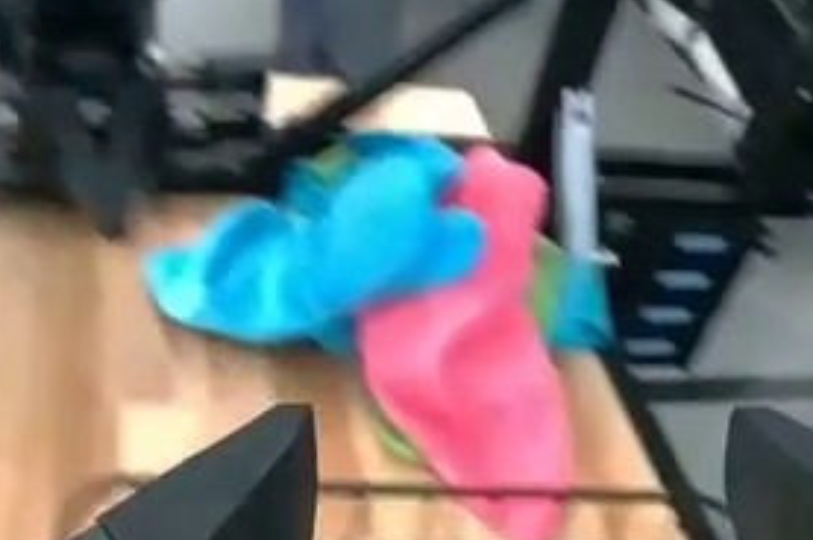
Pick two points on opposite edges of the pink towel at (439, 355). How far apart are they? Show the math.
Real span ≈ 11.8 cm
Edge pixels: (361, 363), (545, 345)
Span in pixels = √((545 - 361)² + (363 - 345)²) = 185 px
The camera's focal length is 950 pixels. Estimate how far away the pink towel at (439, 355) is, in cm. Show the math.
Depth = focal length × real span / span in pixels = 950 × 11.8 / 185 = 60.6 cm
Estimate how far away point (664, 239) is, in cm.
84.6
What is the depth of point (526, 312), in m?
0.61
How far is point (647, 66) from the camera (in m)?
3.15
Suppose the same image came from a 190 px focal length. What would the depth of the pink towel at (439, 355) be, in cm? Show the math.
Depth = focal length × real span / span in pixels = 190 × 11.8 / 185 = 12.1 cm
